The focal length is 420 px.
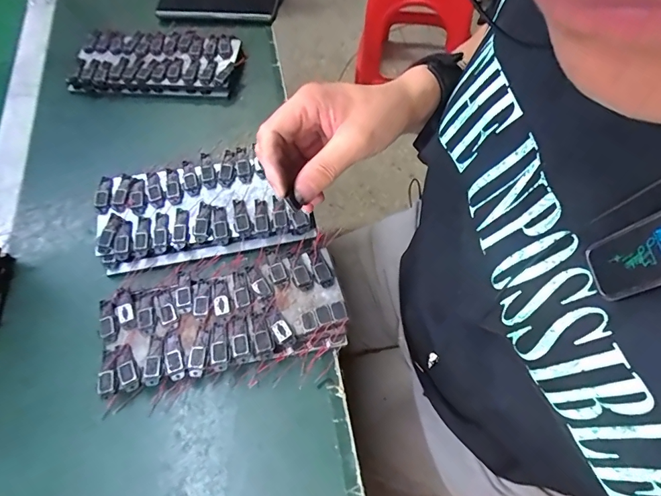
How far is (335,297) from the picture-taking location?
1.165 ft

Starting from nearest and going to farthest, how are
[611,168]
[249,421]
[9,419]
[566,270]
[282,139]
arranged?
[611,168] < [566,270] < [282,139] < [249,421] < [9,419]

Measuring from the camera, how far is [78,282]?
1.423ft

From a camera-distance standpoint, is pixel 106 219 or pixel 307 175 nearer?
pixel 307 175

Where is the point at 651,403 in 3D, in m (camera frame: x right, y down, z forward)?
(0.140, 0.067, 0.182)

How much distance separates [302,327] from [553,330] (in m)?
0.191

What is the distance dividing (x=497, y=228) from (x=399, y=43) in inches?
58.46

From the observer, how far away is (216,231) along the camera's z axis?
387 millimetres

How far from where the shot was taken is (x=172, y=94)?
48.9 centimetres

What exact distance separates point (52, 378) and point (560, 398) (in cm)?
42.3

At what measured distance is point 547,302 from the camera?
22.1 cm

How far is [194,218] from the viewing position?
0.391 meters

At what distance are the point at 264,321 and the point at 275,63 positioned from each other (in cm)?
33.7

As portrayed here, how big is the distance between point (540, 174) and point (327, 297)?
190mm

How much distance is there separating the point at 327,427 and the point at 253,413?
59 millimetres

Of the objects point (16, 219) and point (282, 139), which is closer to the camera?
point (282, 139)

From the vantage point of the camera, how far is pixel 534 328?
8.91 inches

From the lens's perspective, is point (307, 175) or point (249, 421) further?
point (249, 421)

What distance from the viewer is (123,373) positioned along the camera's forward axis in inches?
13.04

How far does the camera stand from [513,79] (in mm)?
247

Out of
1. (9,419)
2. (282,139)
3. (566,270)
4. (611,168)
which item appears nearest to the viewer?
(611,168)

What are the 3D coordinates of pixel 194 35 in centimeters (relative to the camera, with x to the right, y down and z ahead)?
(-16.9, -26.4, 52.0)

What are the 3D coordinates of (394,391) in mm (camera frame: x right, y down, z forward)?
(70, 157, 458)
